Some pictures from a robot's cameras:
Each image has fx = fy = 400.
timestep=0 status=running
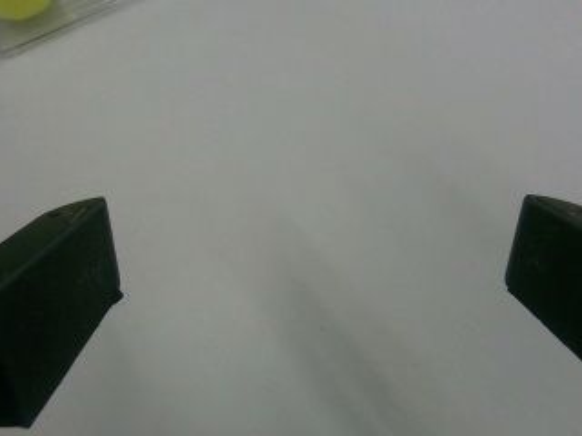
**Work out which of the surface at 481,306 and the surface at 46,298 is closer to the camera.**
surface at 46,298

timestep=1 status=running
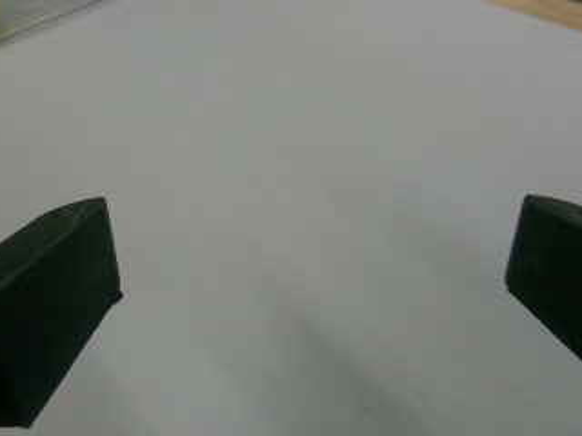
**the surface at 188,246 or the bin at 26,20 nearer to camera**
surface at 188,246

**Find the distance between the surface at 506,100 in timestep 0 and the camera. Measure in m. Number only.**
0.243

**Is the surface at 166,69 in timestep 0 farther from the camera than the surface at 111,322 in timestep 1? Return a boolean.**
true

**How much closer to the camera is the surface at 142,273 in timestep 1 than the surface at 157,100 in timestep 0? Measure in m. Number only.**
0.061

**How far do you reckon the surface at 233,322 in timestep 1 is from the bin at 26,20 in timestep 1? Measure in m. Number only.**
0.339

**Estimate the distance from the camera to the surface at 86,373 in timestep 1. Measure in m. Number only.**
0.156

